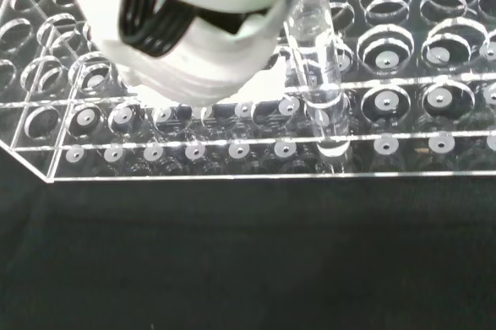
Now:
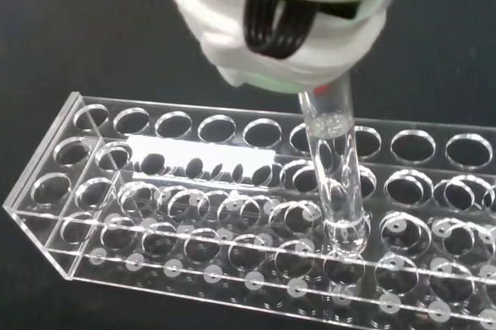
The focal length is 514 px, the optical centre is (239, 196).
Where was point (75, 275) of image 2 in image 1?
[55, 176]
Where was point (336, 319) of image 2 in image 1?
[329, 171]
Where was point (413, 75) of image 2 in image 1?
out of view
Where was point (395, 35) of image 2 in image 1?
out of view
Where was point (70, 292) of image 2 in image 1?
[52, 193]
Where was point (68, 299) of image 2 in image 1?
[52, 200]
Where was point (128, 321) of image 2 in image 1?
[116, 211]
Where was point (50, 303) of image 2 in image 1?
[35, 207]
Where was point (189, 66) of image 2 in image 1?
out of view
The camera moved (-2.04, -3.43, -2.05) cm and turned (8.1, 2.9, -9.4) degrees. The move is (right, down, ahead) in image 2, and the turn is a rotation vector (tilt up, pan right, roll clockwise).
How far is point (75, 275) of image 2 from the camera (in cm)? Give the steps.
In image 1: (55, 176)
Lens distortion: small
Without the rotation = (55, 176) rotated by (-8.1, -2.9, 9.4) degrees = (25, 216)
Parallax in y = 216 - 275 = -59 px
Pixels from centre = 216 - 196 = 20 px
Depth = (focal length * move down - pixels from centre * move ahead) / parallax = (514 * (-3.43) - 20 * (-2.05)) / (-59) = (-1763.02 - (-41)) / (-59) = -1722.02 / (-59) = 29.2 cm
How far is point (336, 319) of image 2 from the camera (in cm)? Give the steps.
In image 1: (329, 171)
Lens distortion: small
Without the rotation = (329, 171) rotated by (-8.1, -2.9, 9.4) degrees = (300, 256)
Parallax in y = 256 - 319 = -63 px
Pixels from centre = 256 - 196 = 60 px
Depth = (focal length * move down - pixels from centre * move ahead) / parallax = (514 * (-3.43) - 60 * (-2.05)) / (-63) = (-1763.02 - (-123)) / (-63) = -1640.02 / (-63) = 26.0 cm
